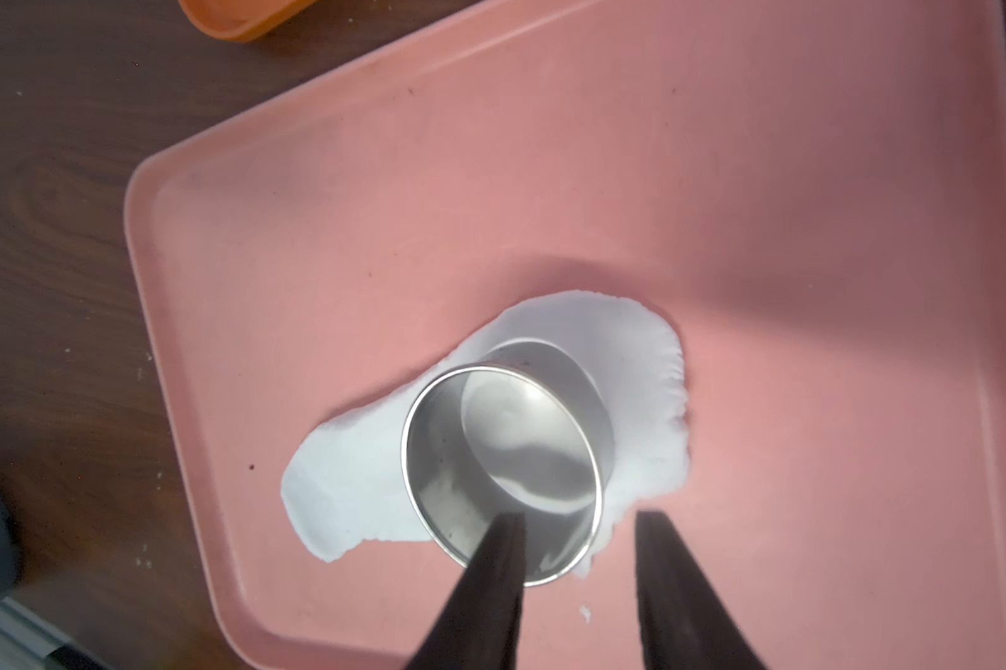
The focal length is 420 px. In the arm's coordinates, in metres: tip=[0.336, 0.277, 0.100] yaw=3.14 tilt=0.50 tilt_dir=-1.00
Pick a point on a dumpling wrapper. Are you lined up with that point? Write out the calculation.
Dumpling wrapper: at (644, 387)
Spot straight below the gripper: (607, 418)
Error right in the picture ~ 0.014 m
Error up in the picture ~ 0.012 m
Picture right, in the arm's axes = (cos(yaw), sin(yaw)) = (cos(3.14), sin(3.14)) = (-1.000, 0.002)
Picture up, in the arm's axes = (-sin(yaw), cos(yaw)) = (-0.002, -1.000)
Move = error right * picture right + error up * picture up = 0.014 * (-1.000, 0.002) + 0.012 * (-0.002, -1.000) = (-0.014, -0.012) m
Goal = tip + move = (0.336, 0.277) + (-0.014, -0.012) = (0.322, 0.265) m
Length of the move = sqrt((-0.014)**2 + (-0.012)**2) = 0.018 m
Lined up (within 0.02 m)? 0.018 < 0.02, so yes
